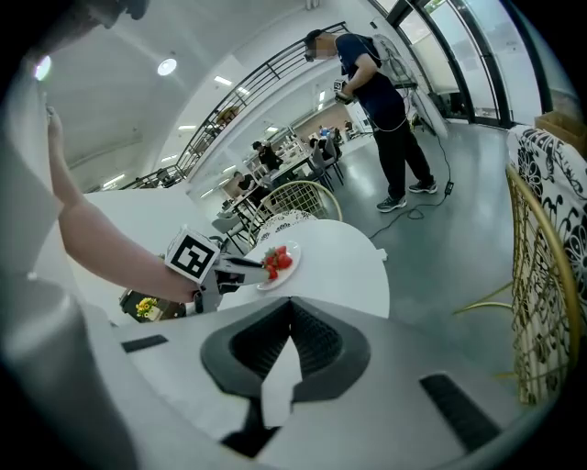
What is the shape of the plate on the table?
Round
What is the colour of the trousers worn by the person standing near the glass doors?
Black
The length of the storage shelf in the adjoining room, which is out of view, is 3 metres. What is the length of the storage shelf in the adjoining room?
The storage shelf in the adjoining room is 3 metres long.
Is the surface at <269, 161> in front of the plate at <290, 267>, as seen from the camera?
No.
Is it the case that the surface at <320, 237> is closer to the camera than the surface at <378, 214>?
Yes.
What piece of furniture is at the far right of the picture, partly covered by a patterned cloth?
A chair
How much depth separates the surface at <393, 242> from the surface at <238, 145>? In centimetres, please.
311.7 cm.
